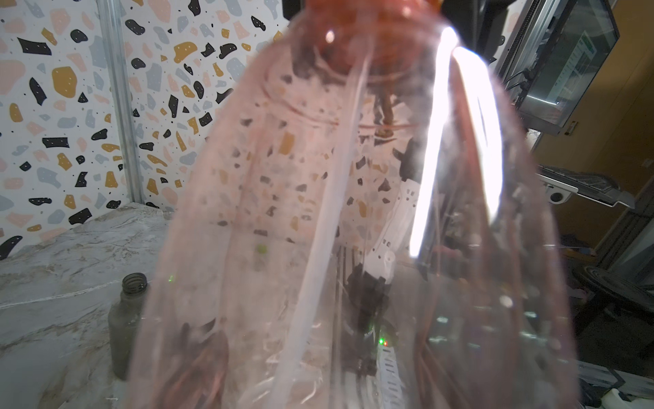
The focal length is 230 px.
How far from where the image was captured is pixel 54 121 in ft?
1.83

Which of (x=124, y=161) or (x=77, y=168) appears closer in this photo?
(x=77, y=168)

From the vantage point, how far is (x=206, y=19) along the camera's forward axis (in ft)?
2.05

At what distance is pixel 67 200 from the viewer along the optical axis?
2.017 ft

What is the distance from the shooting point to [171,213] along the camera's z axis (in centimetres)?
75.3

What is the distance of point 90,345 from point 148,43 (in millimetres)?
730

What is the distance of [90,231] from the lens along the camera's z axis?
1.985 feet

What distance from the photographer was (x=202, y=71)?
67.4 cm

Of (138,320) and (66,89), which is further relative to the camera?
(66,89)

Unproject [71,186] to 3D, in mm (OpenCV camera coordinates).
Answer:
(-682, -70, 617)

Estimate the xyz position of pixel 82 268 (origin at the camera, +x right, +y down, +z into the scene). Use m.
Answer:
(-0.533, 0.113, 0.505)

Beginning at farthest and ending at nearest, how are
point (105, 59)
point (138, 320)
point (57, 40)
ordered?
point (105, 59) → point (57, 40) → point (138, 320)

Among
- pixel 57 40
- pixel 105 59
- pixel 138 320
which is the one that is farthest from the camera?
pixel 105 59

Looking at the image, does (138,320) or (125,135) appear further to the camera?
(125,135)

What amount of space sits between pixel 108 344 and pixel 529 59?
0.97 m

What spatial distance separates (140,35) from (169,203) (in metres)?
0.48

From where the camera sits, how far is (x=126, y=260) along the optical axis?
0.55 meters

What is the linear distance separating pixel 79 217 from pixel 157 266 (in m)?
0.31

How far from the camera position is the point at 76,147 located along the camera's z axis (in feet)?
2.00

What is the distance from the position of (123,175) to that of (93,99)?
0.22 metres

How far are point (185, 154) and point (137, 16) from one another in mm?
358

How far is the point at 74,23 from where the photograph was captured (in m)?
0.56

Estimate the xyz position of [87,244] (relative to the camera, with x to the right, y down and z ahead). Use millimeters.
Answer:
(-584, 72, 565)
